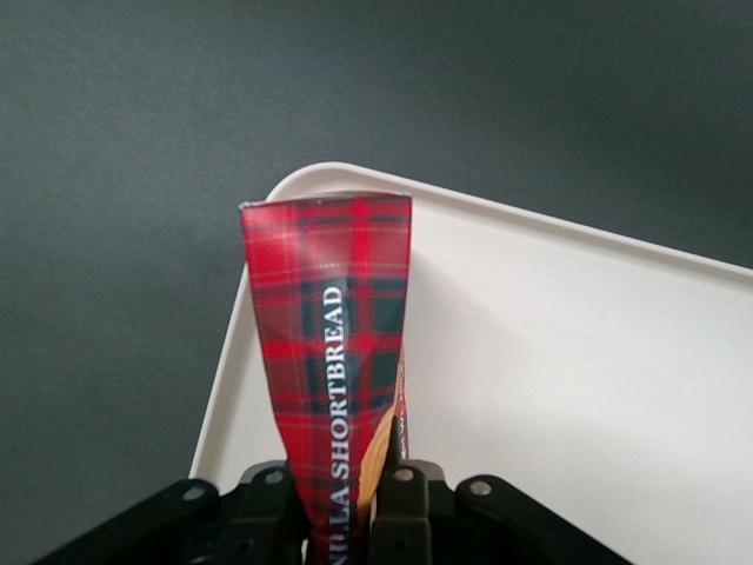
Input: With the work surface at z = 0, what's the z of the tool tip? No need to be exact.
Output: Approx. 0.05 m
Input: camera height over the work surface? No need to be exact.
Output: Approx. 0.22 m
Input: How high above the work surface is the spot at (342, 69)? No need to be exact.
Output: Approx. 0.00 m
